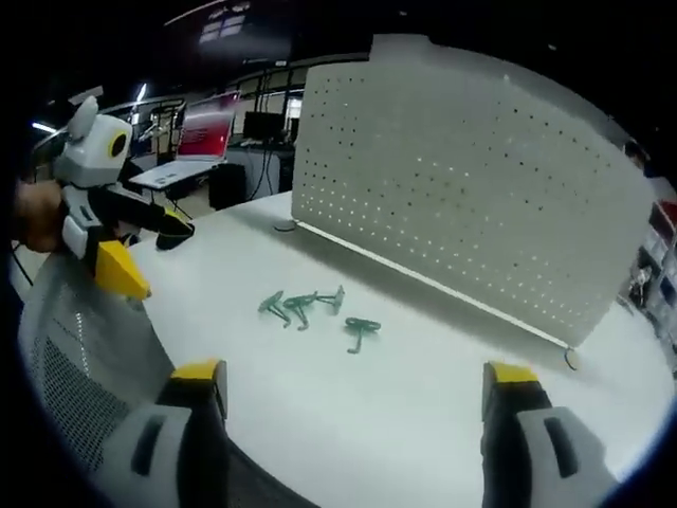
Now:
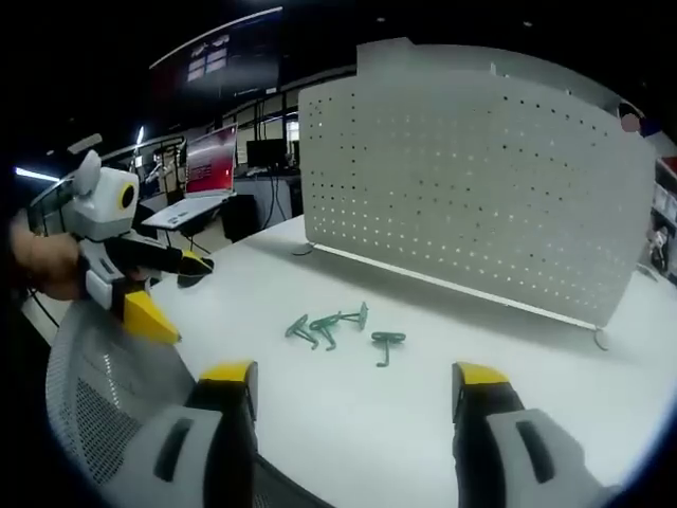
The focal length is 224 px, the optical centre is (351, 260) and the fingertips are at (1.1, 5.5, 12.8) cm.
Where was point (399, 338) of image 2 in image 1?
[373, 326]
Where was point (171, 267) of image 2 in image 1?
[152, 226]
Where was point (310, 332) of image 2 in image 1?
[284, 309]
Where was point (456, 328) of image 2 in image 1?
[429, 325]
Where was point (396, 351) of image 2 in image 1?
[369, 340]
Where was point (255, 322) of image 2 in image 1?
[229, 293]
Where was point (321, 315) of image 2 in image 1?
[296, 294]
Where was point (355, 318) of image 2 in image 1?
[331, 300]
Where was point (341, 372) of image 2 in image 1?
[311, 354]
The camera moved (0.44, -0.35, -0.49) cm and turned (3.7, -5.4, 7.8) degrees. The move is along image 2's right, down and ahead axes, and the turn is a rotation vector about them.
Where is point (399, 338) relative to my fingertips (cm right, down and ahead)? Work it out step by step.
Match in image 1: (373, 326)
Lens distortion: small
With the camera's turn undone = (373, 326) rotated by (-3.7, 5.4, -7.8) degrees = (405, 338)
Disparity in x = 405 − 399 = 6 px, too small to triangulate
Estimated depth ≈ 27.2 cm
Right of the camera ≈ 6.1 cm
Down from the camera ≈ 10.1 cm
From the fingertips = (right, down, depth) − fingertips = (6.1, 10.1, 27.2) − (1.1, 5.5, 12.8) = (5.0, 4.6, 14.4) cm
Between the fingers? no
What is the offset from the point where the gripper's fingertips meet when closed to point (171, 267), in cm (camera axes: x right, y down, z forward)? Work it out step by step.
Match in image 1: (152, 226)
Lens distortion: too large to triangulate
Estimated depth ≈ 20.7 cm
Right of the camera ≈ -21.9 cm
Down from the camera ≈ 0.9 cm
From the fingertips = (right, down, depth) − fingertips = (-21.9, 0.9, 20.7) − (1.1, 5.5, 12.8) = (-23.0, -4.6, 7.9) cm
Between the fingers? no
